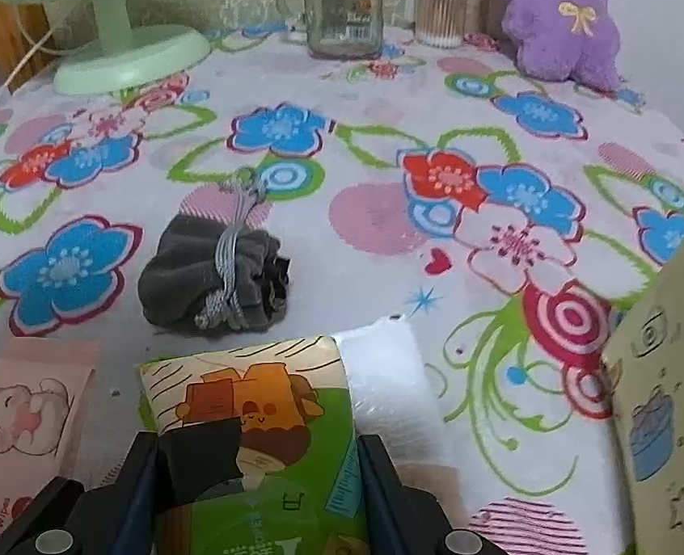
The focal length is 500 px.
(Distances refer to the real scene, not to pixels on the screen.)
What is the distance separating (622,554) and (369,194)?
22.3 centimetres

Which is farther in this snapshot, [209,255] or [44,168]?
[44,168]

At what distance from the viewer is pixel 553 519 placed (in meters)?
0.153

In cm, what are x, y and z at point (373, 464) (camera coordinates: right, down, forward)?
(0.8, 4.0, 10.2)

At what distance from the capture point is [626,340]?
17.2 centimetres

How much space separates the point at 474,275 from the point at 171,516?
18.7cm

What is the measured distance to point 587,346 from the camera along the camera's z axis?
21.1 centimetres

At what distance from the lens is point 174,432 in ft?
0.334

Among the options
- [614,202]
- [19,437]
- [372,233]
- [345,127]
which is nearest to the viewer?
[19,437]

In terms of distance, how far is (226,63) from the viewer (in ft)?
1.494

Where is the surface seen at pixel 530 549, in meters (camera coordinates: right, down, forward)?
(0.069, 0.090, 0.145)

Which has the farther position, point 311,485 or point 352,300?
point 352,300

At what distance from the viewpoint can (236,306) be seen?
190 millimetres

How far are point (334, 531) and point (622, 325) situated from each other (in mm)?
146

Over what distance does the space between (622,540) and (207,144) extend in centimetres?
33.1

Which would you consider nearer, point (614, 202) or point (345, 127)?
point (614, 202)

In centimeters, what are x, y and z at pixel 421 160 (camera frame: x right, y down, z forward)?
(5.3, -7.6, 31.6)

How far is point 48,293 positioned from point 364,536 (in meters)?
0.209

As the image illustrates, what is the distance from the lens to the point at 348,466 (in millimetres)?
102

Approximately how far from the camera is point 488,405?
0.616ft

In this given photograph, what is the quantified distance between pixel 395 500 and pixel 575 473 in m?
0.116

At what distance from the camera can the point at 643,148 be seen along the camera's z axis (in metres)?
0.365

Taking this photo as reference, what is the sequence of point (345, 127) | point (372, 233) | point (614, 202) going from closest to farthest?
point (372, 233), point (614, 202), point (345, 127)
